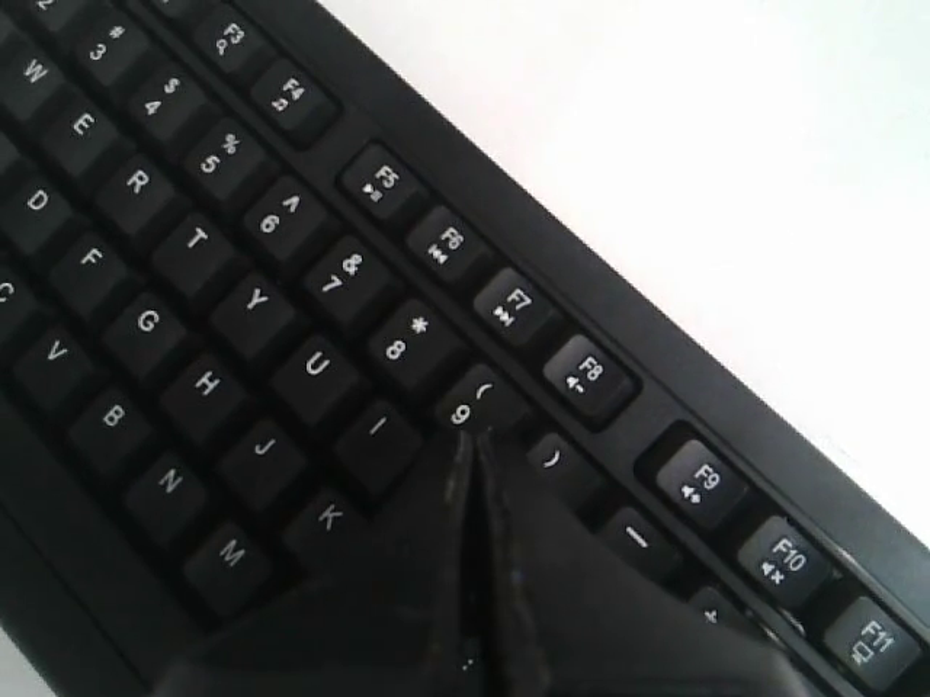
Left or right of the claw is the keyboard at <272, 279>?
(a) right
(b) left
(b) left
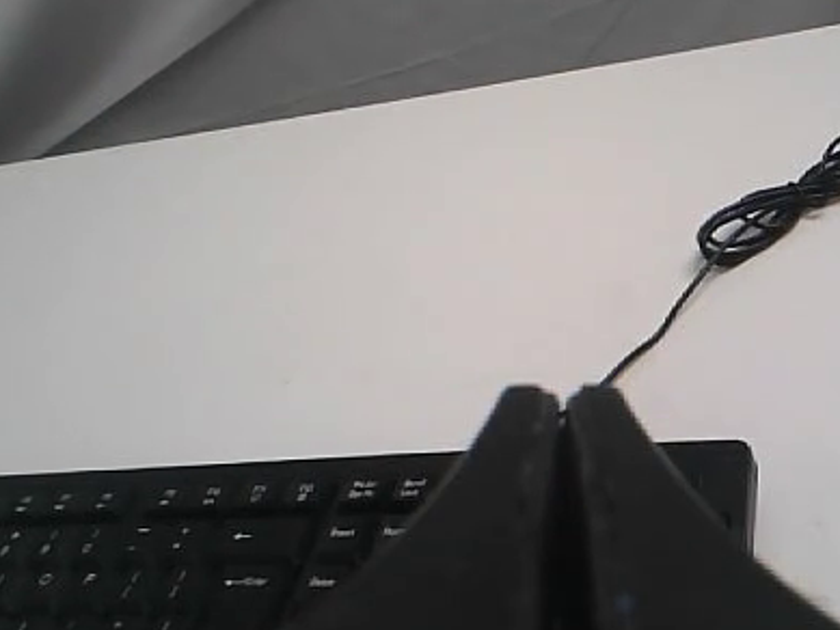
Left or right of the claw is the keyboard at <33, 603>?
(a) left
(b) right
(a) left
